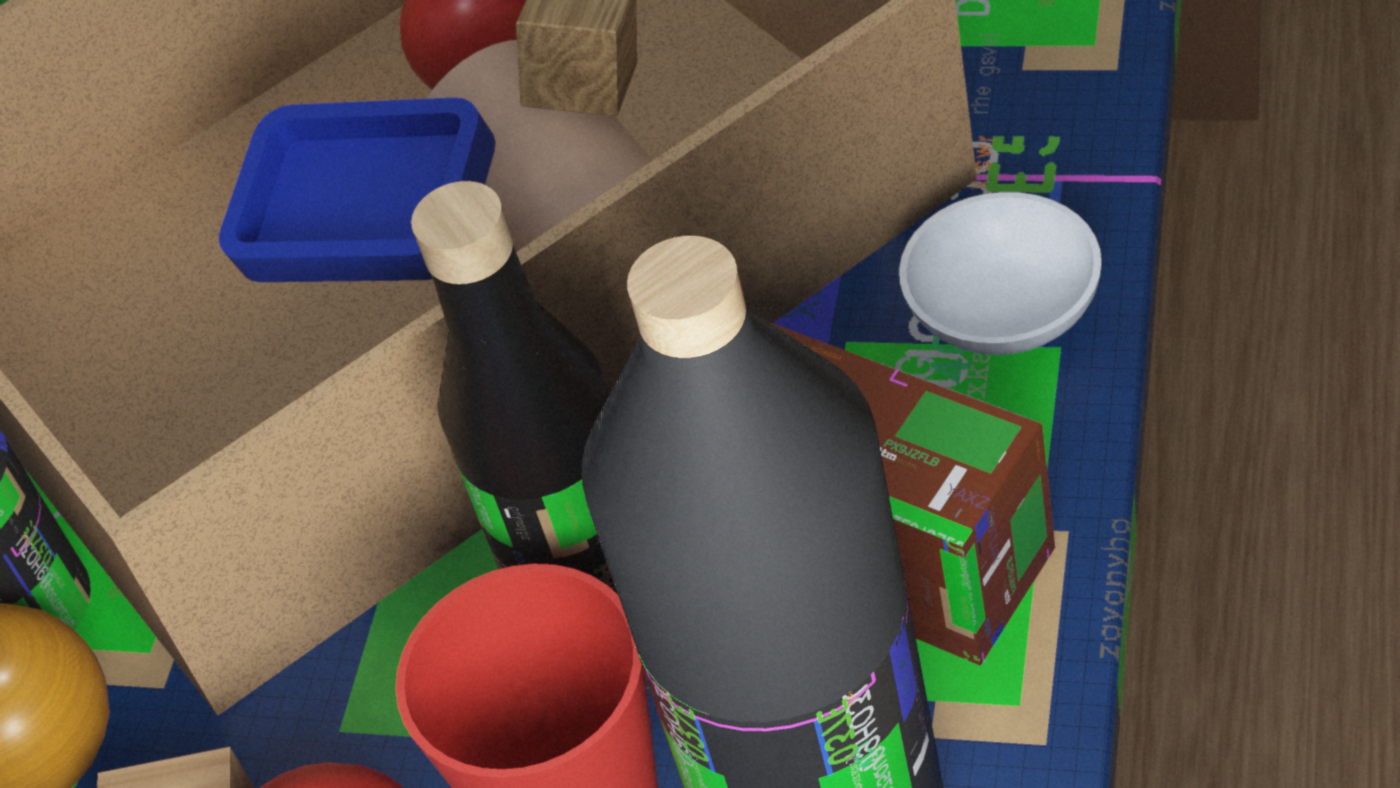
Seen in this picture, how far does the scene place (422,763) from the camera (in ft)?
3.174

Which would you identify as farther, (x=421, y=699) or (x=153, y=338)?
(x=153, y=338)

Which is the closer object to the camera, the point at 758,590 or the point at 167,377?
the point at 758,590

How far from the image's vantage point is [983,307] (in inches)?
41.67

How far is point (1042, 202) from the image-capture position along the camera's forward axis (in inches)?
41.74

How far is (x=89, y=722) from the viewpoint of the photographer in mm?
957

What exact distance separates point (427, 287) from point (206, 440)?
4.68 inches

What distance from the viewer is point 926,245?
1065 mm

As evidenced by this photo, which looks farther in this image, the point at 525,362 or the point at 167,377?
the point at 167,377

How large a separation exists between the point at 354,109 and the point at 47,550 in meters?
0.223

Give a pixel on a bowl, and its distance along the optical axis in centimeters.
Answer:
(1000, 272), 106.9 centimeters

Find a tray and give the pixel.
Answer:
[348,187]

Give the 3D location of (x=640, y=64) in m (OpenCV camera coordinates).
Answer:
(-0.028, -0.156, 1.190)

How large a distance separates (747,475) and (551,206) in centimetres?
35.6

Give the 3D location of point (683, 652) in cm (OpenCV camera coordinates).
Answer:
(-0.5, 7.7, 75.1)

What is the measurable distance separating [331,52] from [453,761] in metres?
0.498

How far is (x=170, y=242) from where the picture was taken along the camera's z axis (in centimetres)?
116.8

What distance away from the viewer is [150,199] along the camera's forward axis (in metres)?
1.188

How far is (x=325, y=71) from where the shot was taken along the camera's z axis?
48.22 inches
